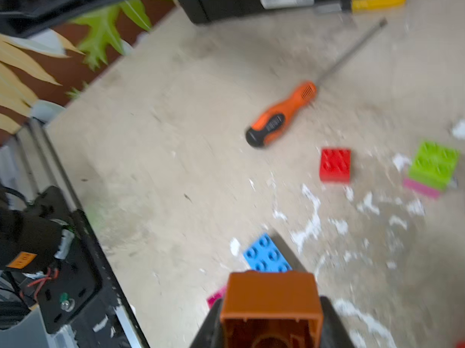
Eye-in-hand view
On a slide of this picture viewed from its printed side, which way from the light green brick near (435, 162) is the red cube near (334, 155), left or right?
A: left B: right
A

If this photo were rotated 90 degrees clockwise, would the light green brick near (435, 162) be above or below the red cube near (334, 155)?
A: below B: above
A

